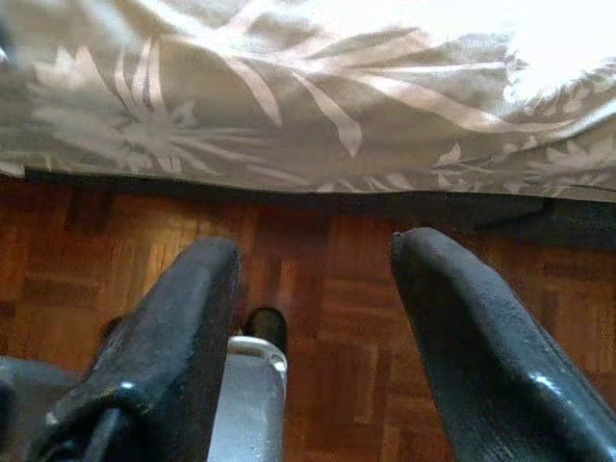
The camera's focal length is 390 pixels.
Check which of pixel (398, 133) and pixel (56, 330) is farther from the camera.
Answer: Pixel (56, 330)
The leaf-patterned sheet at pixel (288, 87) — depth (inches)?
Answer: 11.1 inches
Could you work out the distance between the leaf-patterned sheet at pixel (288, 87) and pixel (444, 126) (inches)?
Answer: 5.0 inches
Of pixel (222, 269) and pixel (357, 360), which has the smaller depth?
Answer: Pixel (222, 269)
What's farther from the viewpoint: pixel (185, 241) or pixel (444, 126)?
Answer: Pixel (185, 241)
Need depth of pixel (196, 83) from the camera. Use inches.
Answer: 11.1 inches
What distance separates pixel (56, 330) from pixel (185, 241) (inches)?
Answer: 11.1 inches
